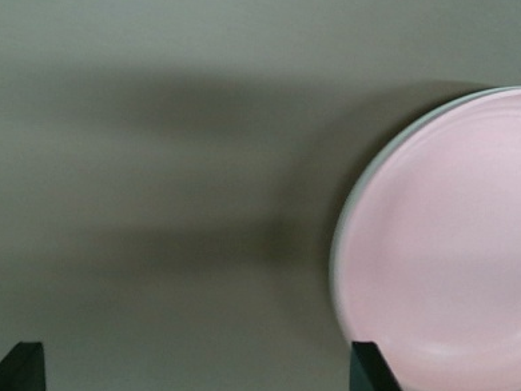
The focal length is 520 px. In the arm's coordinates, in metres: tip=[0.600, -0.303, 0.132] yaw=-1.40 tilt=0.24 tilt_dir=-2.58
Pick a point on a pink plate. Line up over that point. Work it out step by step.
Pink plate: at (492, 259)
Going straight down, the gripper lands at: (190, 194)
Gap right in the image ~ 0.183 m
Gap up in the image ~ -0.050 m
Image right, in the arm's axes = (cos(yaw), sin(yaw)) = (cos(-1.40), sin(-1.40)) = (0.170, -0.985)
Image up, in the arm's axes = (-sin(yaw), cos(yaw)) = (0.985, 0.170)
Move = gap right * image right + gap up * image up = 0.183 * (0.170, -0.985) + (-0.050) * (0.985, 0.170) = (-0.018, -0.189) m
New position = tip + move = (0.600, -0.303) + (-0.018, -0.189) = (0.582, -0.492) m
Distance to move = sqrt((-0.018)**2 + (-0.189)**2) = 0.190 m
Already lined up (within 0.02 m)? 0.190 >= 0.02, so no
